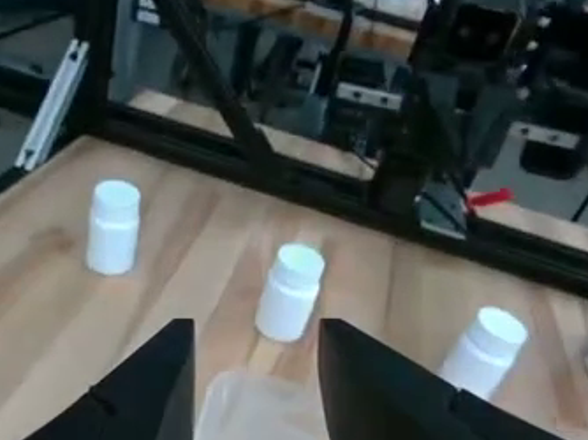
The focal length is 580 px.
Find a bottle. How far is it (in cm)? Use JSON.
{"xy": [291, 291], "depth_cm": 43.2}
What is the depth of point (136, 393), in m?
0.07
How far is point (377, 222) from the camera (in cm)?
62.2
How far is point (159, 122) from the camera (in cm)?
70.7
